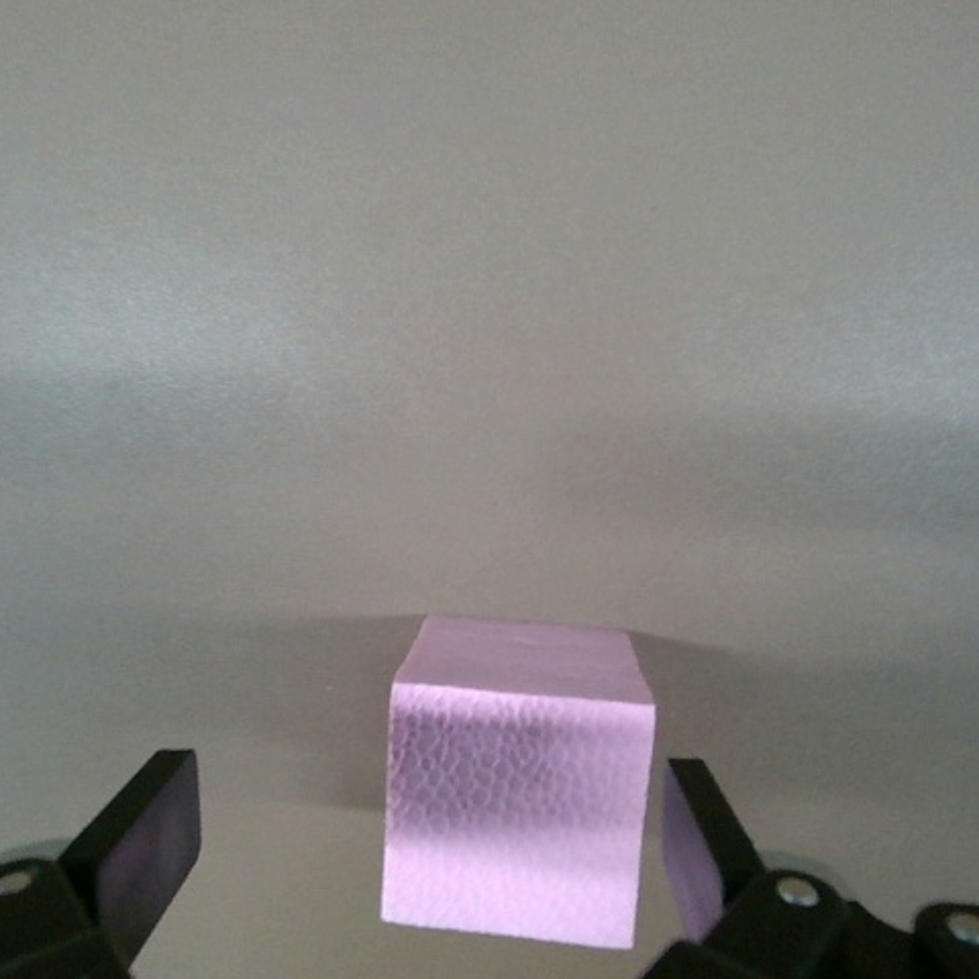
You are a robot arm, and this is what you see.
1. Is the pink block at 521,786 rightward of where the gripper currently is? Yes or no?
yes
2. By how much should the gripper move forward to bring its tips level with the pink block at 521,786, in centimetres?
1.3 centimetres
